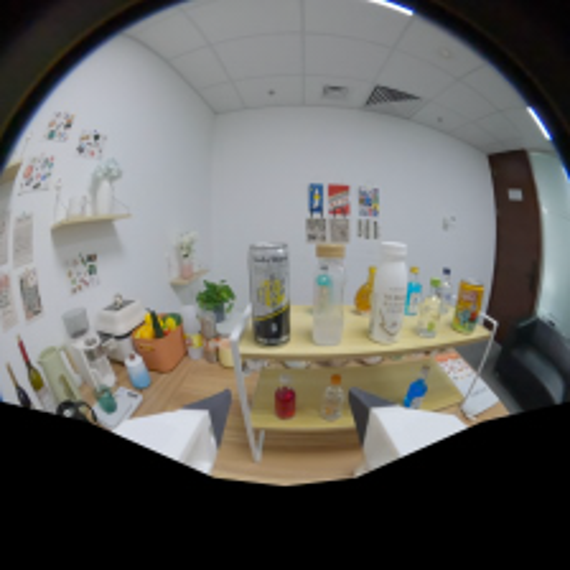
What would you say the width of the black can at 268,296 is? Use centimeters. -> 5.1
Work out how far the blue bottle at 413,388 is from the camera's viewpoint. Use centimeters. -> 34.1
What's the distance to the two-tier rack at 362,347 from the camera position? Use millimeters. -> 303
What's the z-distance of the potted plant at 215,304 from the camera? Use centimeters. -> 145.0
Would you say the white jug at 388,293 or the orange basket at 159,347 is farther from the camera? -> orange basket
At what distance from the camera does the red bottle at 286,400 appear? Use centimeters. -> 35.0
